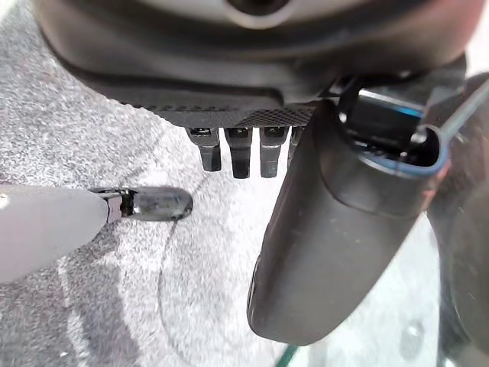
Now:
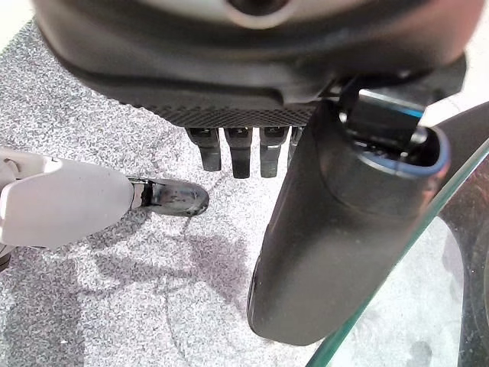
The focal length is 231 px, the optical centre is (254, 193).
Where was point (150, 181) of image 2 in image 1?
[130, 191]
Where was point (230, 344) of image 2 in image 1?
[226, 341]
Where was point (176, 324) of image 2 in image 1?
[172, 327]
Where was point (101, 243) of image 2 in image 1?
[89, 256]
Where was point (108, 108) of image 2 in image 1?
[80, 121]
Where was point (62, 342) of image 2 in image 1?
[62, 354]
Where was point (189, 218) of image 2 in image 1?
[174, 222]
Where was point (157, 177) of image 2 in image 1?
[138, 185]
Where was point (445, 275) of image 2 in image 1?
[435, 253]
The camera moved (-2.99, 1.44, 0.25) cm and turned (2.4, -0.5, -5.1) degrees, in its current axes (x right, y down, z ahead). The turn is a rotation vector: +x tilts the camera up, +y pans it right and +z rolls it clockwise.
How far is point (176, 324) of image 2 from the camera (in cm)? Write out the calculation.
In image 1: (172, 327)
Lens distortion: small
With the camera's turn undone = (172, 327) rotated by (-2.4, 0.5, 5.1) degrees = (160, 332)
Shift in x = 160 - 176 = -16 px
Pixels from centre = 160 - 254 = -94 px
Depth = (focal length * move right - pixels from centre * move ahead) / shift = (231 * (-2.99) - (-94) * 0.25) / (-16) = (-690.69 - (-23.5)) / (-16) = -667.19 / (-16) = 41.7 cm
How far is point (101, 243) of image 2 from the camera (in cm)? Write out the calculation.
In image 1: (89, 256)
Lens distortion: small
With the camera's turn undone = (89, 256) rotated by (-2.4, 0.5, 5.1) degrees = (85, 251)
Shift in x = 85 - 101 = -16 px
Pixels from centre = 85 - 254 = -169 px
Depth = (focal length * move right - pixels from centre * move ahead) / shift = (231 * (-2.99) - (-169) * 0.25) / (-16) = (-690.69 - (-42.25)) / (-16) = -648.44 / (-16) = 40.5 cm
